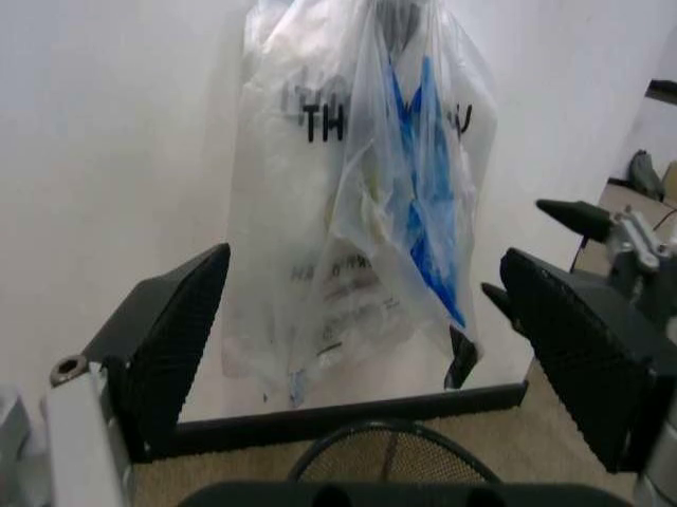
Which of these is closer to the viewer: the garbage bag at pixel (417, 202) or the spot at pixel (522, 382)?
the garbage bag at pixel (417, 202)
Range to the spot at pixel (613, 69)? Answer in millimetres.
545 millimetres
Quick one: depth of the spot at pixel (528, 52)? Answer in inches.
19.2 inches
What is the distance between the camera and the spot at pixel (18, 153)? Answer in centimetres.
34.9 centimetres
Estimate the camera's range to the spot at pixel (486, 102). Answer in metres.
0.453 metres
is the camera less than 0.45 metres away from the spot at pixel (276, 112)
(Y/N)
Y
